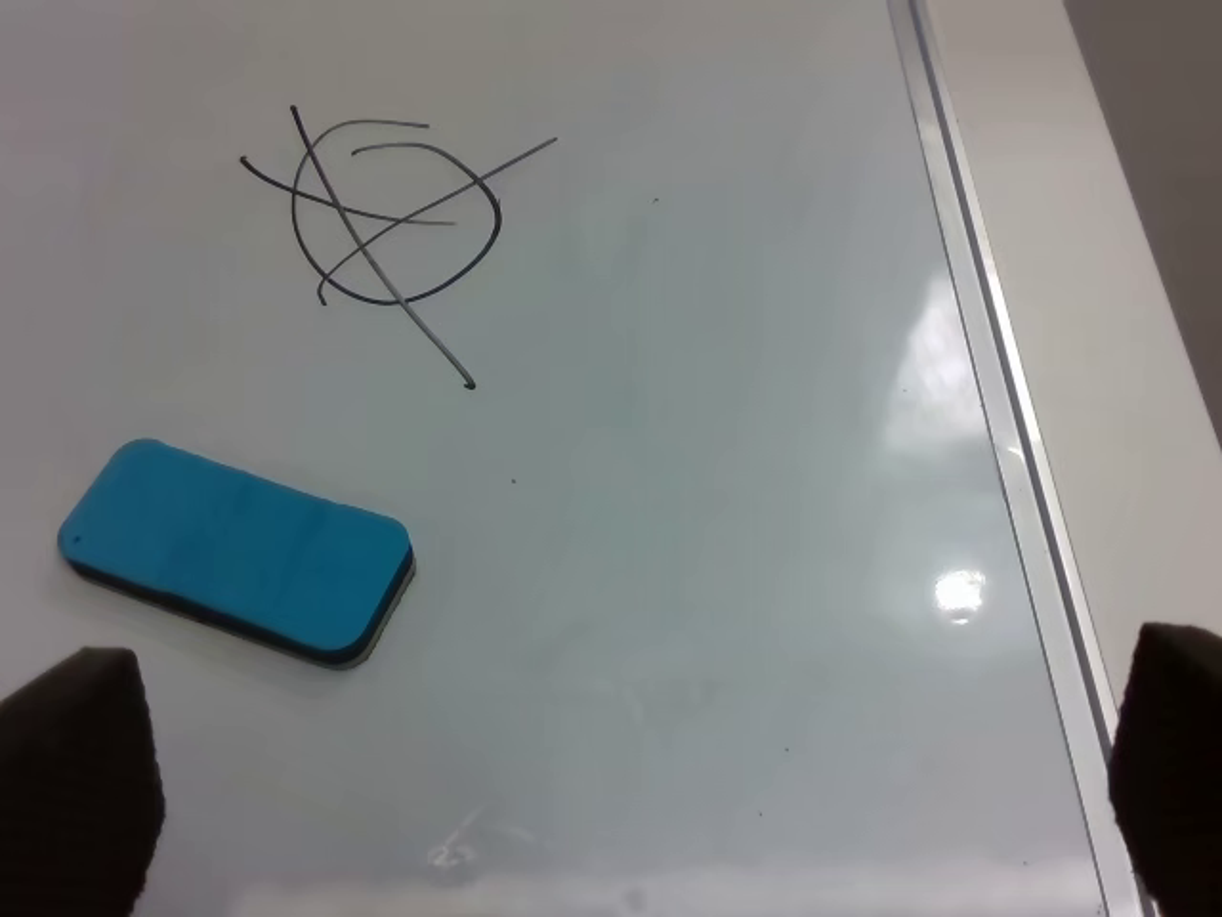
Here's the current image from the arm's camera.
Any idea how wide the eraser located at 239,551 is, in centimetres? about 5 cm
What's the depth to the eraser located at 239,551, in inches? about 15 in
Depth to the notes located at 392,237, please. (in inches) about 19 in
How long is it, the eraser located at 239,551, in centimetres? about 11 cm
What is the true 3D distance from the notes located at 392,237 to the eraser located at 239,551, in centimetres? about 16 cm
